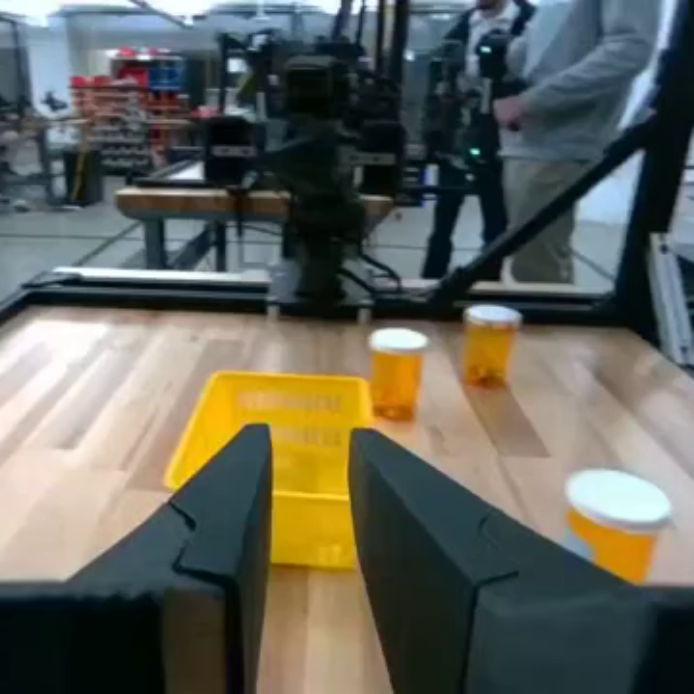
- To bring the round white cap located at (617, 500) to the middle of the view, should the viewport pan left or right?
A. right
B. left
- A
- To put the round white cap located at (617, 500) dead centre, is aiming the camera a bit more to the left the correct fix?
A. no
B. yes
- A
